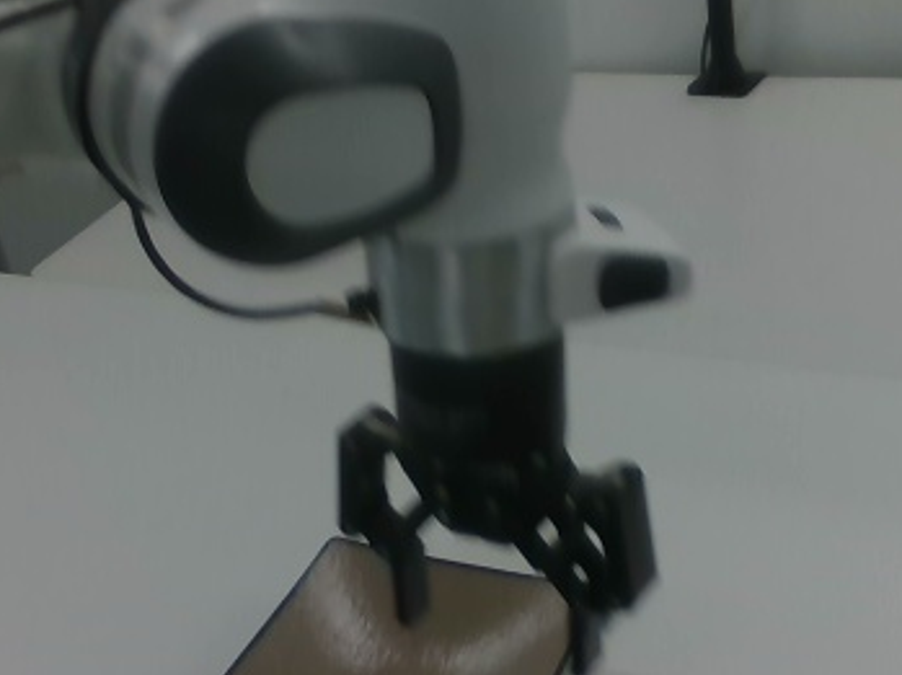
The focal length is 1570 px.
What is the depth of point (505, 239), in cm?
59.2
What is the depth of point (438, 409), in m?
0.64
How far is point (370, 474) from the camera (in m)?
0.72
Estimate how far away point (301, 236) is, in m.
0.54
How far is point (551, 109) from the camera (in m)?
0.58
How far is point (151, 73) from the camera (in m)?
0.53
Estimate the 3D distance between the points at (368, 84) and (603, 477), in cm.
21.3
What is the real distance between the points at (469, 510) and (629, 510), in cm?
7.4
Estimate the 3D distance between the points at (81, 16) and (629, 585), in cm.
31.9
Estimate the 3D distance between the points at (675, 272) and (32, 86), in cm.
26.3
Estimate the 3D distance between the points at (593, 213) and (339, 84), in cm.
15.4
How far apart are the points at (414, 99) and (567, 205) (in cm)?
10.0
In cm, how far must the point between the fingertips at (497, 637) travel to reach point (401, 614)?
4.7
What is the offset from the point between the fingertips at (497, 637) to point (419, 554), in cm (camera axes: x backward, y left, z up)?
-1.1, 3.6, 3.8
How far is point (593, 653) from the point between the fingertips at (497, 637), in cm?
5.5
